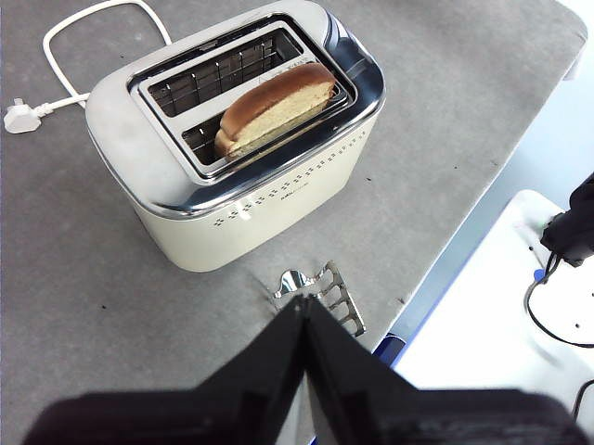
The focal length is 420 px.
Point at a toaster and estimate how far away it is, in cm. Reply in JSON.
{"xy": [209, 208], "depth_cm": 31.8}
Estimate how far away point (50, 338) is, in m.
0.430
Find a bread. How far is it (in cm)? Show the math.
Location: (293, 96)
Edge pixels: (215, 141), (331, 75)
Size in the image = √((331 - 215)² + (141 - 75)²) = 133 px
Actual size ≈ 10.5 cm
Depth = focal length × actual size / size in the image = 420 × 10.5 / 133 = 33.2 cm
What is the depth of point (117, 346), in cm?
43.6
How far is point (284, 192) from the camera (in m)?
0.383
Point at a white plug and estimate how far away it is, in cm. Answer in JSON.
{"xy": [21, 120], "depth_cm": 49.7}
